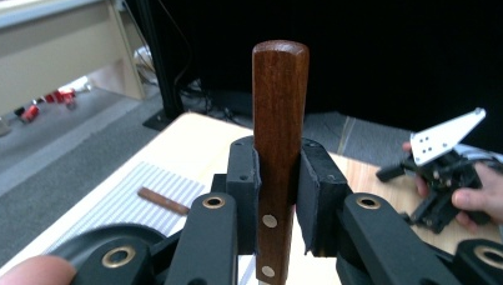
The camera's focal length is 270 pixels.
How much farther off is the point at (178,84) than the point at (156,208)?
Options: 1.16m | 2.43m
1.16m
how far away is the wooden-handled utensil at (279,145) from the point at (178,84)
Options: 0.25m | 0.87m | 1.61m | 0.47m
1.61m
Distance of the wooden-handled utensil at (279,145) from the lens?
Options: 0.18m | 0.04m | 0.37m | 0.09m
0.09m
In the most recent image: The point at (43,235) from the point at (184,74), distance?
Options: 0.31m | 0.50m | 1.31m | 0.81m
1.31m
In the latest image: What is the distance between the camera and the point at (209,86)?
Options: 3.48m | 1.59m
1.59m
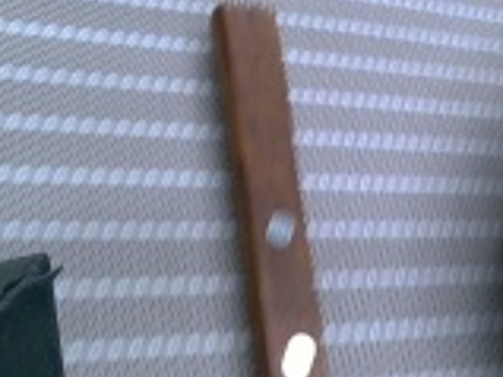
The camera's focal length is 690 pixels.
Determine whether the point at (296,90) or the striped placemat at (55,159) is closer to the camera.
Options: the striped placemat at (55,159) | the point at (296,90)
the striped placemat at (55,159)
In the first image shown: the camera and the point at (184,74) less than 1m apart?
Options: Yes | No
No
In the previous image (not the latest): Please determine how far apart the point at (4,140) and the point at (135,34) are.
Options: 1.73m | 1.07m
1.07m
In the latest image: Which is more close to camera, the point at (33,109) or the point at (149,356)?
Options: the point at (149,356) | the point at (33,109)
the point at (149,356)
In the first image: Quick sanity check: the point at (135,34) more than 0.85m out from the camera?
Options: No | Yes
Yes
